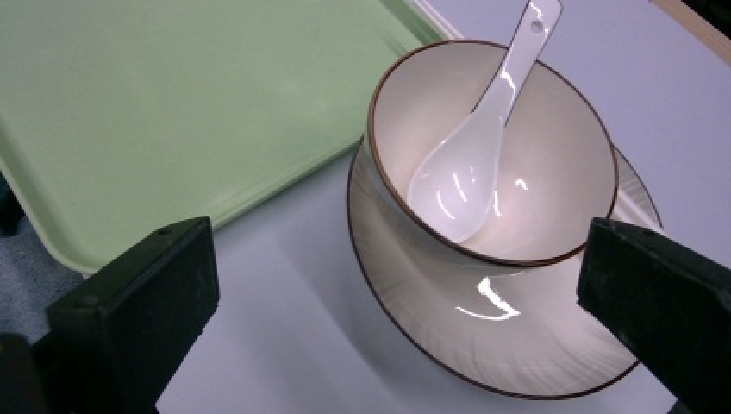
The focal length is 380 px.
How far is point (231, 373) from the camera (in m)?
0.172
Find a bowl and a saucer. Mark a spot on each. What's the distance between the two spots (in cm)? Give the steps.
Bowl: pixel (557, 168), depth: about 19.7 cm
Saucer: pixel (490, 316), depth: about 19.6 cm
Gap in the image plane: about 8.6 cm
Depth gap = 19.7 - 19.6 = 0.1 cm
Total distance = sqrt(gap in the image plane^2 + depth gap^2) = sqrt(8.6^2 + 0.1^2) = 8.6 cm
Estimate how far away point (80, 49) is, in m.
0.227
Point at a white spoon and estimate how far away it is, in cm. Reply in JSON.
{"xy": [452, 181], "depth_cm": 19.7}
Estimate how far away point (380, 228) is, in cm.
18.9
